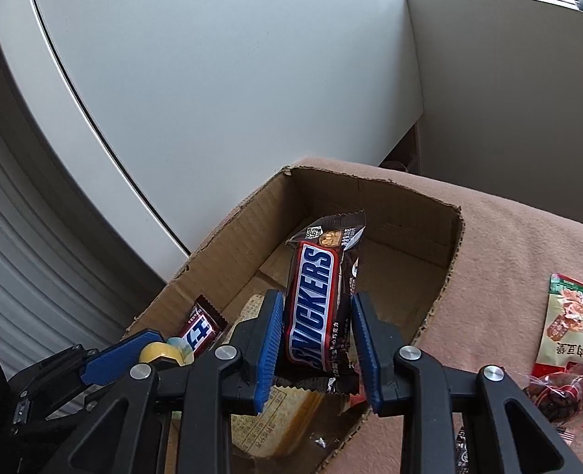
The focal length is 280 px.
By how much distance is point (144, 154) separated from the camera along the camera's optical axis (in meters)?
0.230

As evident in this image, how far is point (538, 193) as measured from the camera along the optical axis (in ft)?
1.647

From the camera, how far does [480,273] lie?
0.618ft

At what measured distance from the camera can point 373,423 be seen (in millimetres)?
153

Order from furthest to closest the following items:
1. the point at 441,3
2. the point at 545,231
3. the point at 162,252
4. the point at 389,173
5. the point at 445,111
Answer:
1. the point at 445,111
2. the point at 441,3
3. the point at 389,173
4. the point at 162,252
5. the point at 545,231

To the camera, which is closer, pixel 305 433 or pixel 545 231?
pixel 305 433

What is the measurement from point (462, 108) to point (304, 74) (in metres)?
0.439

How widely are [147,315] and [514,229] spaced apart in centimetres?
32.2

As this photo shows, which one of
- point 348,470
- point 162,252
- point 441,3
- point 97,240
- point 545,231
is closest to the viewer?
point 348,470

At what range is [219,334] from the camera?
221 millimetres

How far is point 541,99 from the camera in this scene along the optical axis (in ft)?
1.178

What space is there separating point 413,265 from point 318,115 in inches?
10.30

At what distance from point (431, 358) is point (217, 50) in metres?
0.304

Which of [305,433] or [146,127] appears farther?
[146,127]

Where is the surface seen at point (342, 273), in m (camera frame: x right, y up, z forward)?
(0.022, -0.016, 0.120)

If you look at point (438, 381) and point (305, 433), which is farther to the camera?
point (305, 433)

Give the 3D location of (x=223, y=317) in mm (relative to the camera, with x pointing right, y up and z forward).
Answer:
(-62, -74, 248)

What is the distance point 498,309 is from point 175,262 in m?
0.301

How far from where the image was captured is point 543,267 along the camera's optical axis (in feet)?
0.537

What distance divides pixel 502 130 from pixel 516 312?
54.5 cm

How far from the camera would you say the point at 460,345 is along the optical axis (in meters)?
0.162

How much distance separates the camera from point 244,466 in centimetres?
15.1

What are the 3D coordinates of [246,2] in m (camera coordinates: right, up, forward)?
(-0.056, 0.255, 0.229)
